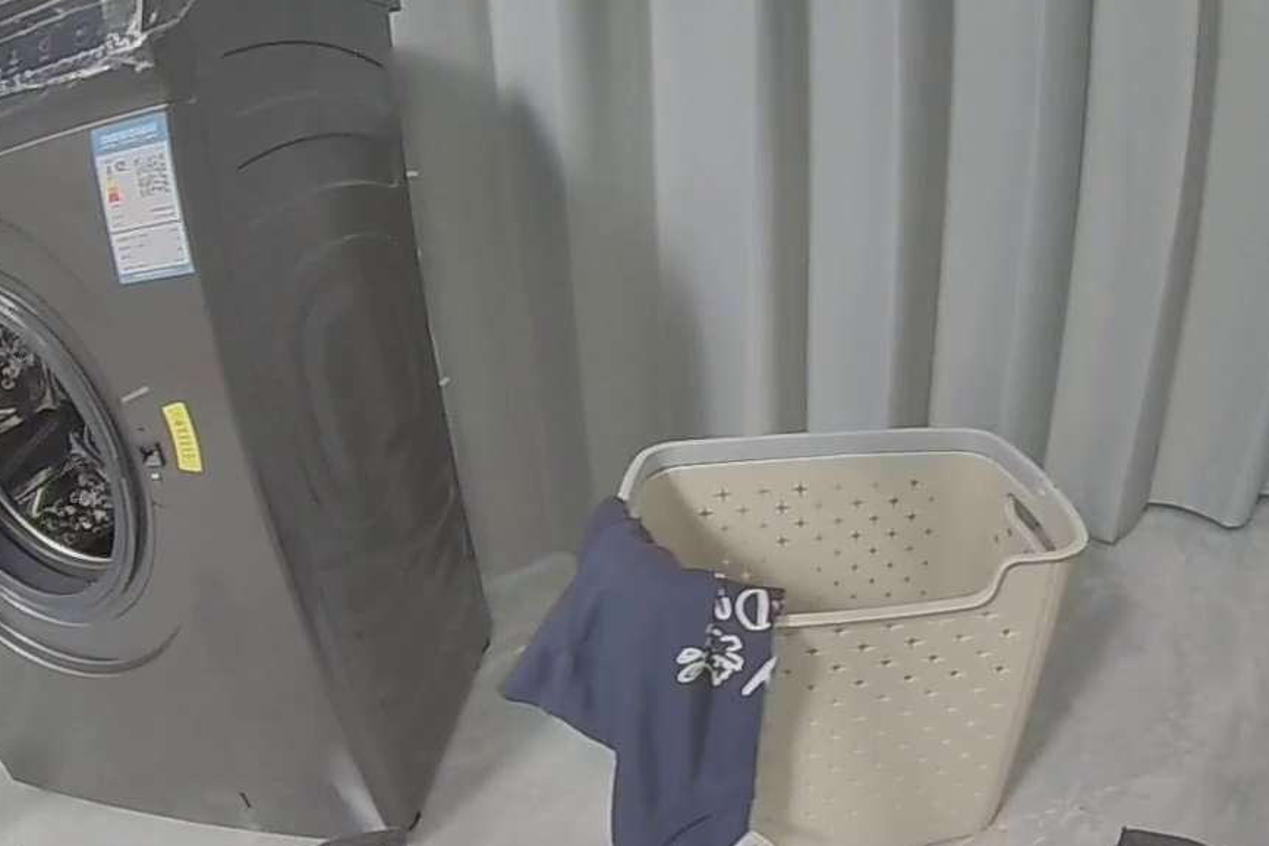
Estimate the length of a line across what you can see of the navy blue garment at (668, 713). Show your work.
Actual span ≈ 20.1 cm
Edges: (532, 641), (756, 759)
Span in pixels = √((756 - 532)² + (759 - 641)²) = 253 px
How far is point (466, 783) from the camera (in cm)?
80.3
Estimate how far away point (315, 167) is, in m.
0.586
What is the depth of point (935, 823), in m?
0.692
